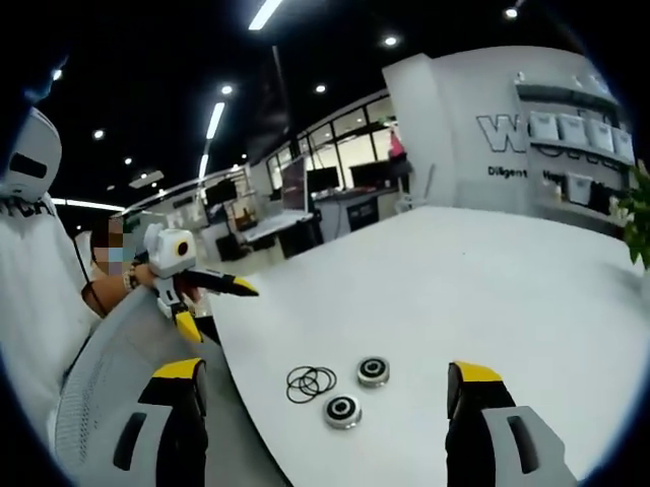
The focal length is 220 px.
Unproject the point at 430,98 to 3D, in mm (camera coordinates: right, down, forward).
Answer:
(1132, -1763, 1686)

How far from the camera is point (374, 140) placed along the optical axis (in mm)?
3166

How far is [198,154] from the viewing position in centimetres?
349.0

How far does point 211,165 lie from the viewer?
416.1cm

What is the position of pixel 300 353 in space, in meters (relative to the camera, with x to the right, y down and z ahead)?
(-0.042, 0.145, 0.302)

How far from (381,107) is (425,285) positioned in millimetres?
3530

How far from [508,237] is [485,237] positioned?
8.9cm

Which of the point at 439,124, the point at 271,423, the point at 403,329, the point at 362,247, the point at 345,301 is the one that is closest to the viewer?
the point at 271,423

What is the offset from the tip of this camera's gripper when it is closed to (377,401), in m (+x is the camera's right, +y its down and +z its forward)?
(0.052, 0.102, 0.075)

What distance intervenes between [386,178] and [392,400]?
2.630 m

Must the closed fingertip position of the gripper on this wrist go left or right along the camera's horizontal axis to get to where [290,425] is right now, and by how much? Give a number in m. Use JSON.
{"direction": "left", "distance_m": 0.046}

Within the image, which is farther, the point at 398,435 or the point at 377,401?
the point at 377,401

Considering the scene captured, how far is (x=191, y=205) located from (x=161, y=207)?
746 millimetres

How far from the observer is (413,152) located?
214.3 centimetres

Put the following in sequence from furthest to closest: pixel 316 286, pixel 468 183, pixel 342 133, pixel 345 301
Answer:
pixel 342 133
pixel 468 183
pixel 316 286
pixel 345 301

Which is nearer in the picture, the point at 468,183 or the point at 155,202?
the point at 468,183

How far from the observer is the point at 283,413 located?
0.668ft

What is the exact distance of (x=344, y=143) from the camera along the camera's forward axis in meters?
3.619

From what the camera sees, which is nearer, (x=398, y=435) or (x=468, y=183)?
(x=398, y=435)

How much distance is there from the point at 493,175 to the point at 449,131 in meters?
0.657

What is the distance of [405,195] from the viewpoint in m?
2.335

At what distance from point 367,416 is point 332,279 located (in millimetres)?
356

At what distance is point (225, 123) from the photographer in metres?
2.832

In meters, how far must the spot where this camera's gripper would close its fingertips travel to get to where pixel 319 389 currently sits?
0.151

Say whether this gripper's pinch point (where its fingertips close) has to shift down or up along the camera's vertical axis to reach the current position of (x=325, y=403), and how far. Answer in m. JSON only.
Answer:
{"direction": "down", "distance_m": 0.098}

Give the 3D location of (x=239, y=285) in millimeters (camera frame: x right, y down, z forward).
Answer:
(-148, 46, 336)

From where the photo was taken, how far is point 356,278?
0.498 m
